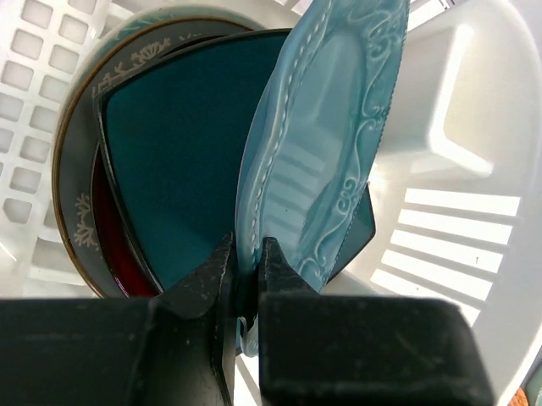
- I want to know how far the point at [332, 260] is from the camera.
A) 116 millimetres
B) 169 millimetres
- B)
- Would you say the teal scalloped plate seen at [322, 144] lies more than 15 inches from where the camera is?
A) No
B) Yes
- A)
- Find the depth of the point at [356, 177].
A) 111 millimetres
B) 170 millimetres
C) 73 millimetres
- B)
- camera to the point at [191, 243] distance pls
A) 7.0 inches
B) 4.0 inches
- A)
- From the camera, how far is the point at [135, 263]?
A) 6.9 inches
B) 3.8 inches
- A)
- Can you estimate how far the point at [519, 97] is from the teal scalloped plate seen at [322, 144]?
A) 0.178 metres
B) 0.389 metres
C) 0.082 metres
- A)
